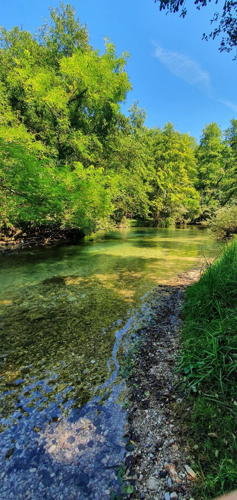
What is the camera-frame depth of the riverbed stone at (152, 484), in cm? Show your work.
Edges: (152, 476), (152, 490)
Physical size across the view ≈ 11.2 cm
Size in pixels = 490 - 476 = 14 px
Focal length ≈ 190 px
Depth = focal length * physical size / size in pixels = 190 * 11.2 / 14 = 152.0 cm
